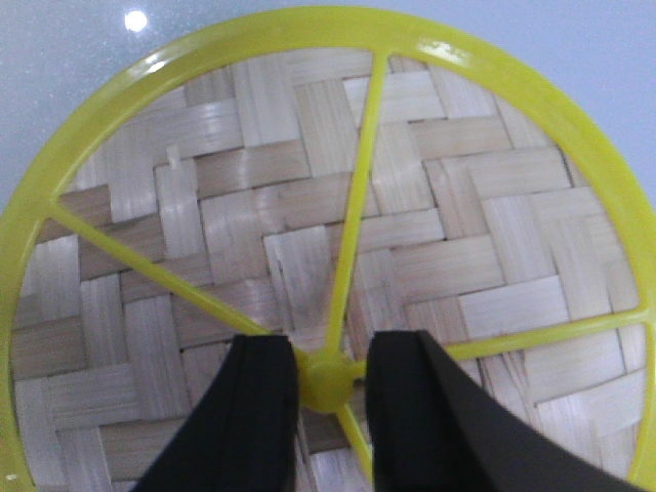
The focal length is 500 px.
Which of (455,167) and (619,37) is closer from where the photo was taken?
(455,167)

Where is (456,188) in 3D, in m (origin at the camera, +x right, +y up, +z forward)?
(0.039, 0.014, 0.148)

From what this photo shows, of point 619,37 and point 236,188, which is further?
point 619,37

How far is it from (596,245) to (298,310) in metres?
0.092

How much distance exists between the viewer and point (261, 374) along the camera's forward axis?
0.095 m

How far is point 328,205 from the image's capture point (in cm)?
14.4

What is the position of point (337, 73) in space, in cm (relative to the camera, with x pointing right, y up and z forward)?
(0.4, 5.0, 15.6)

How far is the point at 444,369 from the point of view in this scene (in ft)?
0.310

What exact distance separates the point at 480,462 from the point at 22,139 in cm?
17.8

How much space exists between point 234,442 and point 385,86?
4.49 inches

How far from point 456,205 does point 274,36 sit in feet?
0.255

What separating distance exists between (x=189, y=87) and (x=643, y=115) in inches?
6.19

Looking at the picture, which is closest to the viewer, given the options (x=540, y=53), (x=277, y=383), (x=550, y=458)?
(x=550, y=458)

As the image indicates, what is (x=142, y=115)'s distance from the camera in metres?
0.156

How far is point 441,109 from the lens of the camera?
15.5 cm

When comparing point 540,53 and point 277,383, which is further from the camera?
point 540,53

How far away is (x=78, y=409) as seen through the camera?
0.482 ft

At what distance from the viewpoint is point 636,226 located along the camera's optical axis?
0.516 ft

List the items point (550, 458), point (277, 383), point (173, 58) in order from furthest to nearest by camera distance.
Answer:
1. point (173, 58)
2. point (277, 383)
3. point (550, 458)

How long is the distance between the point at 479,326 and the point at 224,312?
0.071 meters

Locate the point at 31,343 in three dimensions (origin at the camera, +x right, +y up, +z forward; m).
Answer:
(-0.087, -0.033, 0.151)

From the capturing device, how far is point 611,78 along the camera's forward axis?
0.182 m

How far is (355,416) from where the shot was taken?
5.29 inches
